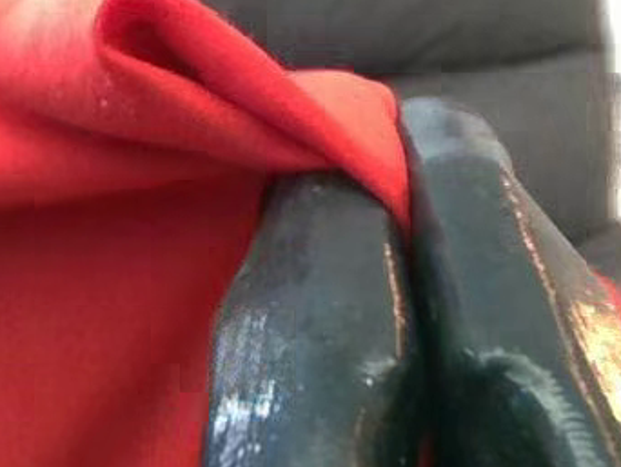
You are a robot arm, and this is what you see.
what depth is the spot at (485, 246) at
Answer: 6.4 centimeters
I'd like to know the distance between the spot at (204, 169) and the spot at (409, 226).
Answer: 2.2 centimeters
Straight-line distance, the spot at (80, 104) to the spot at (443, 278)?
Answer: 3.7 centimeters
Give the depth of the spot at (80, 104) relative to the camera.
Answer: 6.9 centimeters
